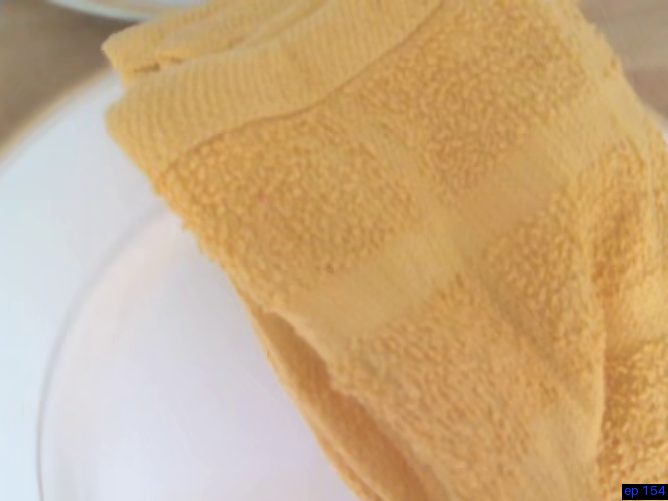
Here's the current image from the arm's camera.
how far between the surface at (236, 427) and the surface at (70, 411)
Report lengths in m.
0.048 m
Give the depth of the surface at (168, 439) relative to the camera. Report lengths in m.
0.187 m
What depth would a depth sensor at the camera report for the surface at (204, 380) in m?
0.189 m
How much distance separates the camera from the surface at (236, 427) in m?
0.189 m
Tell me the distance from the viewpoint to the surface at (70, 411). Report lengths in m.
0.185 m
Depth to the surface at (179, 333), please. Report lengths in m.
0.188 m
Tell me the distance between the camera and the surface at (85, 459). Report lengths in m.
0.183 m
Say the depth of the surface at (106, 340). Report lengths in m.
0.188 m
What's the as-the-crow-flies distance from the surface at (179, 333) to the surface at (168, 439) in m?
0.032 m
